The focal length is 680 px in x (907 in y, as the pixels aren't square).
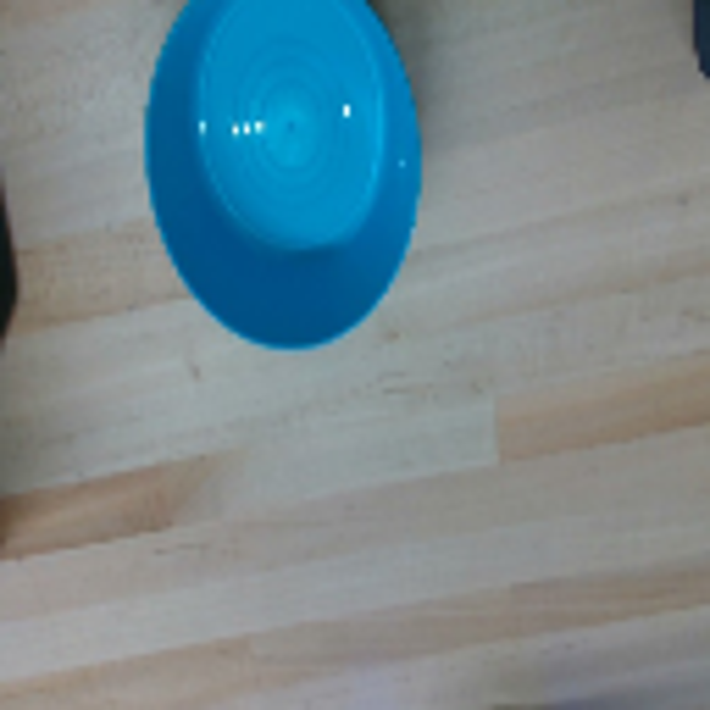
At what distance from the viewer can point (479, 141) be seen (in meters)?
0.359

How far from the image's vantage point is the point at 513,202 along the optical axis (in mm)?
367

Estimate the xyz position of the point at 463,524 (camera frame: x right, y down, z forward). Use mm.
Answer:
(67, 80, 428)

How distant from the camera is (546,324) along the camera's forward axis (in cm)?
38.7

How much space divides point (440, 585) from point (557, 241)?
0.180 metres

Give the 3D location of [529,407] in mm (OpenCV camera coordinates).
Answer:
(102, 24, 402)

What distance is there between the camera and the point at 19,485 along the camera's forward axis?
0.429 m

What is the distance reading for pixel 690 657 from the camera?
455 millimetres

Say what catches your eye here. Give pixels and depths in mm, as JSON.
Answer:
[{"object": "blue bowl", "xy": [280, 169], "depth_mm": 372}]

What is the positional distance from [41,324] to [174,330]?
7.6 cm

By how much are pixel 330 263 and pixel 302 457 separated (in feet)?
0.317

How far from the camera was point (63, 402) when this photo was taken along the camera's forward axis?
16.18 inches

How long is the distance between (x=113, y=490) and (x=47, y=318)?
89mm

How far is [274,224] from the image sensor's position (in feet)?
1.247

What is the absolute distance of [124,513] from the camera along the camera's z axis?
0.433 metres
